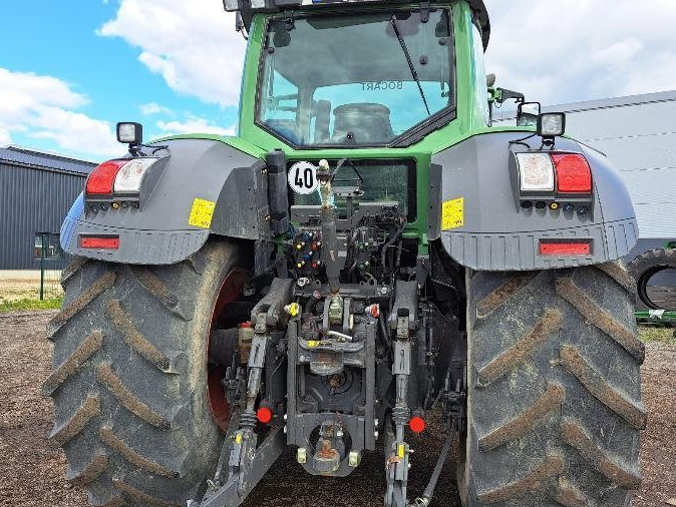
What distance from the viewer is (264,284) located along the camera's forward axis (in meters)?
3.30

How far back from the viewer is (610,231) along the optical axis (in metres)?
2.25

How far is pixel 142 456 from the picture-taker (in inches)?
96.2

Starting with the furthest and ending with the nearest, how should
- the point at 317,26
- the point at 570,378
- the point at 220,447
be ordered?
the point at 317,26, the point at 220,447, the point at 570,378

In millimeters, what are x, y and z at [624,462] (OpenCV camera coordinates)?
(1013, 740, 2219)

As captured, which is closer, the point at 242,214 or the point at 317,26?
the point at 242,214

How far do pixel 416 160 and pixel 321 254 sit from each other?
711 millimetres

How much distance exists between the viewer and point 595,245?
2.21 metres

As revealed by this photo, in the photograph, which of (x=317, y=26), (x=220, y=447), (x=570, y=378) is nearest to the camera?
(x=570, y=378)

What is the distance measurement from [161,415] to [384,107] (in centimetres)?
201

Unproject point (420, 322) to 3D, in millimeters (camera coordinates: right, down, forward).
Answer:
(358, 298, 2722)

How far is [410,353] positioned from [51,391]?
146cm

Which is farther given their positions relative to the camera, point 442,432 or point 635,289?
point 442,432

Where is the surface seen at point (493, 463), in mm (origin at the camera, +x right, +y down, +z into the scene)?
(562, 757, 2256)

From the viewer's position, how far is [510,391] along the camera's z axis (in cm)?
225

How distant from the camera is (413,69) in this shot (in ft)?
11.4

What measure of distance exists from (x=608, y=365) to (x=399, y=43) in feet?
6.88

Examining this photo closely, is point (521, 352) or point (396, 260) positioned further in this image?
point (396, 260)

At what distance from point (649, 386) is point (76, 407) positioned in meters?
5.98

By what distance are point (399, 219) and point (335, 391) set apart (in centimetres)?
89

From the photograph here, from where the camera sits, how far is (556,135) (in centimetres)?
238

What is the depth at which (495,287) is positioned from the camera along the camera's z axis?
2.32m

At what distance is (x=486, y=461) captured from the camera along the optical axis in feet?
7.42
